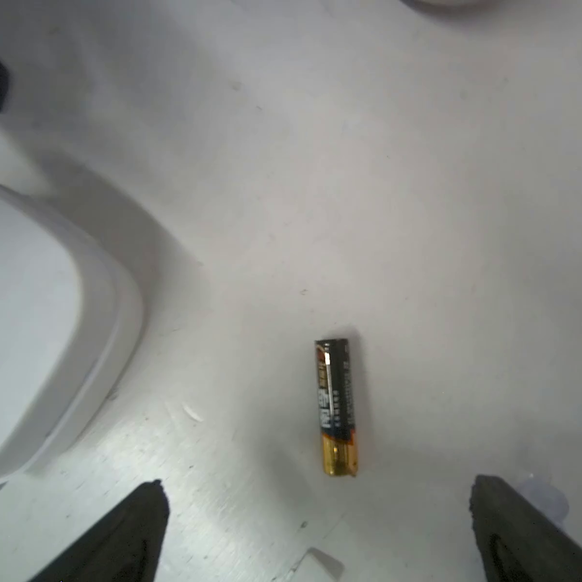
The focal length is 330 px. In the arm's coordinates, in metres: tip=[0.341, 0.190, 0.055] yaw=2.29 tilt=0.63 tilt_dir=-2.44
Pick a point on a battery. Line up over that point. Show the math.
Battery: pixel (337, 405)
Going straight down, the gripper lands at: (294, 447)
Error right in the image: about 0.017 m
Error up in the image: about 0.017 m
Image right, in the arm's axes = (cos(yaw), sin(yaw)) = (cos(2.29), sin(2.29)) = (-0.659, 0.752)
Image up, in the arm's axes = (-sin(yaw), cos(yaw)) = (-0.752, -0.659)
Move = error right * image right + error up * image up = 0.017 * (-0.659, 0.752) + 0.017 * (-0.752, -0.659) = (-0.024, 0.002) m
Goal = tip + move = (0.341, 0.190) + (-0.024, 0.002) = (0.317, 0.192) m
Length of the move = sqrt((-0.024)^2 + 0.002^2) = 0.024 m
Already lined up (within 0.02 m)? 0.024 >= 0.02, so no
